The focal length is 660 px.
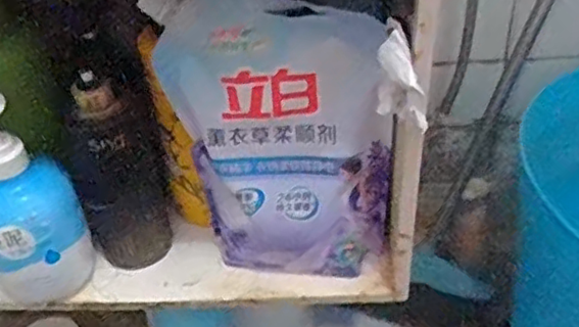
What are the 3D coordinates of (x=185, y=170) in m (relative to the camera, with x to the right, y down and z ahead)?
(-0.093, 0.006, 0.583)

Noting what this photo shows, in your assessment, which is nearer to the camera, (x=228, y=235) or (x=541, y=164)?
(x=228, y=235)

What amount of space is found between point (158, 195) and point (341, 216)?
7.09 inches

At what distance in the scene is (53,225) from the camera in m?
0.523

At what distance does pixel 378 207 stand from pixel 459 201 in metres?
0.416

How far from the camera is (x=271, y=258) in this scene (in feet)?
1.865

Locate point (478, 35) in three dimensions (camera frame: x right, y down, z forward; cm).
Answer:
(25.5, -17.3, 89.8)

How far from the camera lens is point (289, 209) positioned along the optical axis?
1.737ft

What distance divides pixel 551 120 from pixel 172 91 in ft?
1.977

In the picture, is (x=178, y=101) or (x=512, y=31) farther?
(x=512, y=31)

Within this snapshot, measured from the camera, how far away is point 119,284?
58.8 cm

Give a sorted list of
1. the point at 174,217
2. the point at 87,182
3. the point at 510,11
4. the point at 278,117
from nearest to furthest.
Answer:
the point at 278,117
the point at 87,182
the point at 174,217
the point at 510,11

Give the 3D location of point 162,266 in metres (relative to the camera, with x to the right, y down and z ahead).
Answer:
(-0.118, 0.096, 0.606)

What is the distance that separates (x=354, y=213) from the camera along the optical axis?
54.0 cm

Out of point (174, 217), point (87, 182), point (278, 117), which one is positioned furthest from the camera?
point (174, 217)

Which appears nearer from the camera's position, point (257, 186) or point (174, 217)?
point (257, 186)

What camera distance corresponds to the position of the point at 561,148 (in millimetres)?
910

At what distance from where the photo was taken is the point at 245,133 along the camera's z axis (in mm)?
510

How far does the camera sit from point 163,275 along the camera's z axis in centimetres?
59.6

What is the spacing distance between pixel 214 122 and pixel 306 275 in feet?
0.540

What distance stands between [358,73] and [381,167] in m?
0.077

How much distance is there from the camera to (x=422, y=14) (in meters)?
0.394

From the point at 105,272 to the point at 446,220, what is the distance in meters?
0.519
